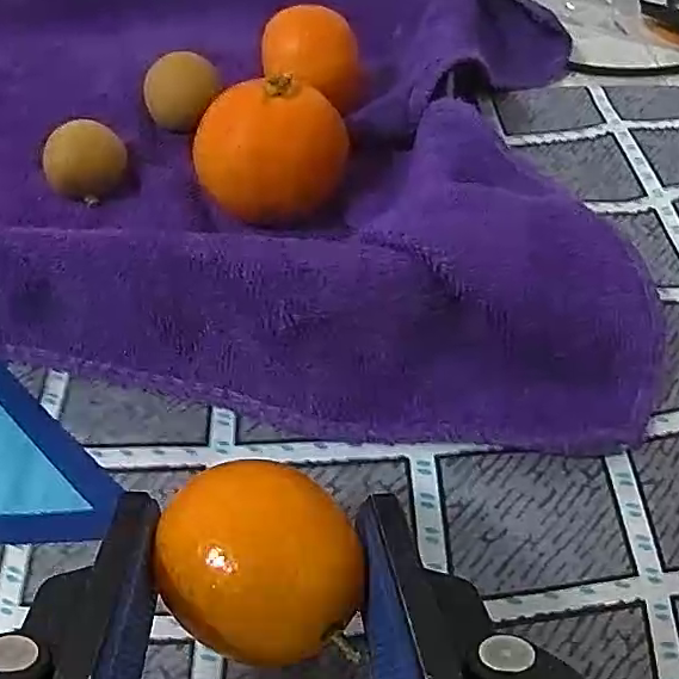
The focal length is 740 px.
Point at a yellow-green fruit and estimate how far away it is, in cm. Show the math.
Pixel: (180, 84)
Edge pixels: (156, 122), (200, 55)
Size in pixels = √((200 - 156)² + (122 - 55)²) = 80 px
Real size ≈ 2.7 cm
Distance from the camera = focal length · real size / size in pixels = 740 · 2.7 / 80 = 25.0 cm
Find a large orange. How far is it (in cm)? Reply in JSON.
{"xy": [253, 562], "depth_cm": 9.9}
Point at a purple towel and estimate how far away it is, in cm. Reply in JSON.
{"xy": [458, 304], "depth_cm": 14.0}
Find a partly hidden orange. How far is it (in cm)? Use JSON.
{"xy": [306, 41], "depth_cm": 21.6}
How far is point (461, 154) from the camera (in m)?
0.167
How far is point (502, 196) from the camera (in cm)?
14.7
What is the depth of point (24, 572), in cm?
14.3
